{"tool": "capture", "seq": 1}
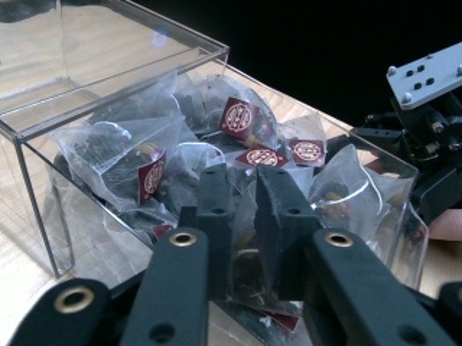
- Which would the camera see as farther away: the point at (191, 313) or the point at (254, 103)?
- Out of the point at (191, 313) and the point at (254, 103), the one further from the camera is the point at (254, 103).
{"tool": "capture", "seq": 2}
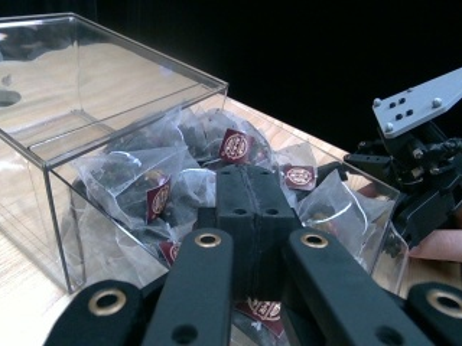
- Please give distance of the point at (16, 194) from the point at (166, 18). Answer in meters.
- The vector from the point at (16, 194) to the point at (166, 18) has a length of 1.095 metres.
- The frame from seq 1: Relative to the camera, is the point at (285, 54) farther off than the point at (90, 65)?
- Yes.
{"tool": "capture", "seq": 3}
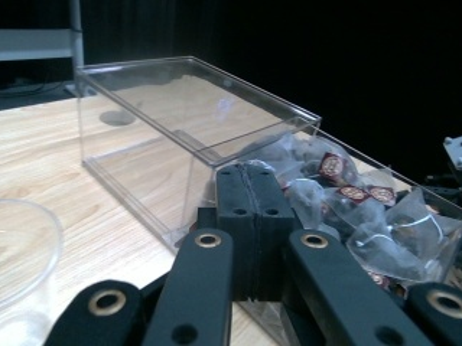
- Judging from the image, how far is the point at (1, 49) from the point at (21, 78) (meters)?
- The distance from the point at (1, 49) to the point at (21, 78) is 0.465 metres.
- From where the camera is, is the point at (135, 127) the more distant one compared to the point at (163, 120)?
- No.
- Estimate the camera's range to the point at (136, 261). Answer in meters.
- Seen from the camera, the point at (136, 261) lies at a depth of 0.259 metres.
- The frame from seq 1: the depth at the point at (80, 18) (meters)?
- The image puts the point at (80, 18) at a depth of 0.272 metres.
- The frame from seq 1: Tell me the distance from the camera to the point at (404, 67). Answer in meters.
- The camera depth at the point at (404, 67) is 0.244 metres.
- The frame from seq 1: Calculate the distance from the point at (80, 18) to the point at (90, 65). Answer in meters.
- The straight-line distance between the point at (80, 18) and the point at (90, 65) is 0.043 metres.
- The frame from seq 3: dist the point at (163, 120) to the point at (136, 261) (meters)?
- A straight line from the point at (163, 120) to the point at (136, 261) would be 0.209 metres long.
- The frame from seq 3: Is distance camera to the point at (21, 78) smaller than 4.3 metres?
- Yes.
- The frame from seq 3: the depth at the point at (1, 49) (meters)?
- Relative to the camera, the point at (1, 49) sits at a depth of 1.350 metres.
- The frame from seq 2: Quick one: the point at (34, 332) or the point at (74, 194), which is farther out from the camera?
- For the point at (74, 194) versus the point at (34, 332), the deeper object is the point at (34, 332).
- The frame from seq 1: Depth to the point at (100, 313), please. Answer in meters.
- The point at (100, 313) lies at roughly 0.053 metres from the camera.
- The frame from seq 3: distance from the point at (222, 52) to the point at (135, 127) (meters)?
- As the crow flies, the point at (222, 52) to the point at (135, 127) is 1.172 metres.
